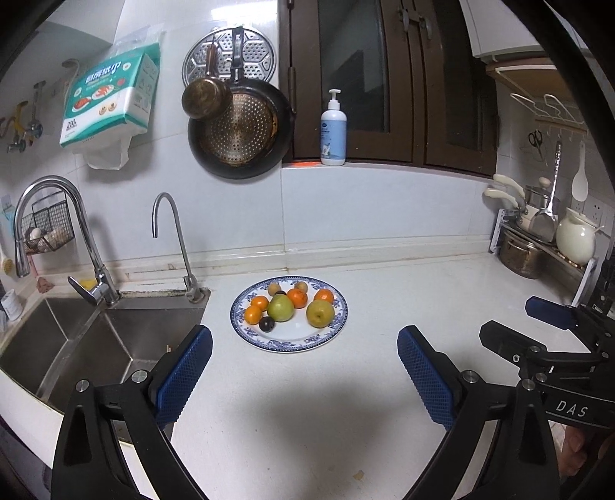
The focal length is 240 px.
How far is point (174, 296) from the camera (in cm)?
51.3
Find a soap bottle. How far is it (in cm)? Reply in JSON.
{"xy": [333, 130], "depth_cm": 46.9}
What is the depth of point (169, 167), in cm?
44.9
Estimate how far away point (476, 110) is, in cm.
51.1
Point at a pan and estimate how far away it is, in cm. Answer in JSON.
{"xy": [237, 130], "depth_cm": 40.2}
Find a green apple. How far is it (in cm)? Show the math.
Pixel: (281, 307)
Edge pixels: (270, 301), (292, 316)
Span in the image = sqrt((292 - 270)**2 + (316 - 301)**2) = 27 px
Actual span ~ 4.7 cm
Distance from the camera = focal length * actual span / span in the image = 240 * 4.7 / 27 = 41.8 cm
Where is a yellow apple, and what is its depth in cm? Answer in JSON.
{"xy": [319, 313], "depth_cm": 38.5}
